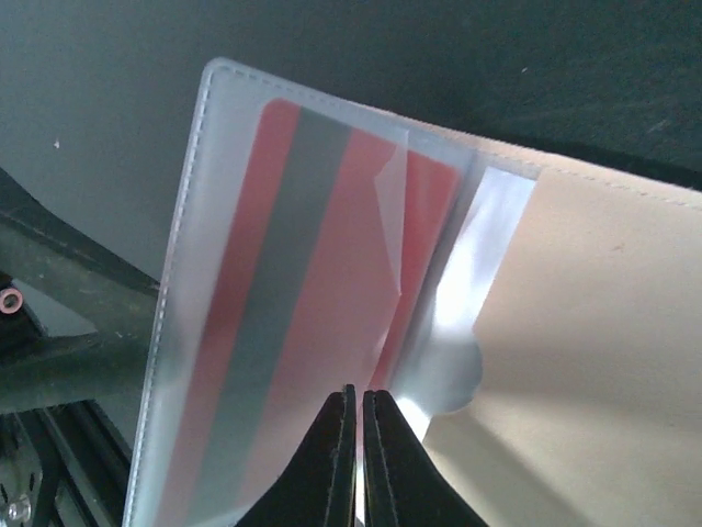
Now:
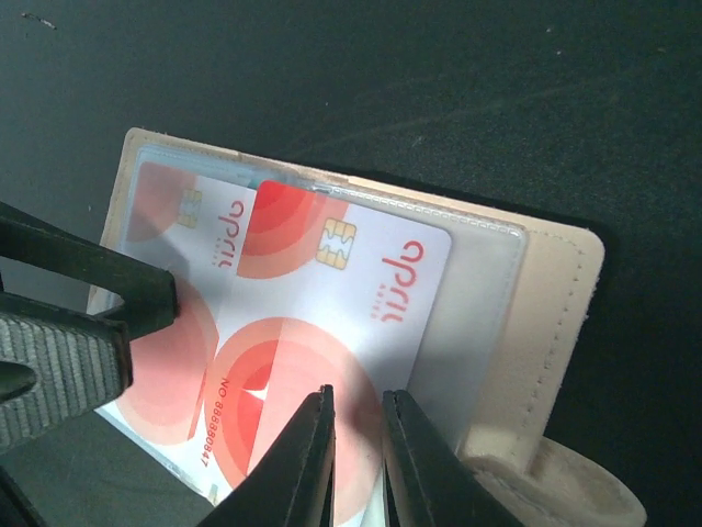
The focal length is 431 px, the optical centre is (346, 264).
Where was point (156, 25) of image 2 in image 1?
out of view
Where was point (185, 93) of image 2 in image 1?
[331, 44]
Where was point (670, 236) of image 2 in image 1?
out of view
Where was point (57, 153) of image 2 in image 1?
[170, 99]
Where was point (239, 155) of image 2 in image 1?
[402, 121]
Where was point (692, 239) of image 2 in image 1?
out of view
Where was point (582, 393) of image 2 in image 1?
out of view
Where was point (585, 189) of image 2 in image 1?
out of view
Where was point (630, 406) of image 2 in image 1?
out of view
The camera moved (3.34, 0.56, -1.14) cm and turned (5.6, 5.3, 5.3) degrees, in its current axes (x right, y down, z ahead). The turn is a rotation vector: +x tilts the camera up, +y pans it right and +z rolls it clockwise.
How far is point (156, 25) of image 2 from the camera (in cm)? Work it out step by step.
In image 1: out of view, so can't triangulate
Depth ≈ 16.1 cm
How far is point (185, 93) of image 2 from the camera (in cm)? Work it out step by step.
In image 1: (331, 44)
Lens distortion: small
Corrected for the turn = (331, 44) rotated by (-5.6, -5.3, -5.3) degrees = (275, 97)
Disparity in x = 275 - 185 = 90 px
Pixels from centre = 275 - 346 = -71 px
Depth = (focal length · move right - pixels from centre · move ahead) / disparity = (431 · 3.34 - (-71) · (-1.14)) / 90 = (1439.54 - 80.94) / 90 = 1358.6 / 90 = 15.1 cm
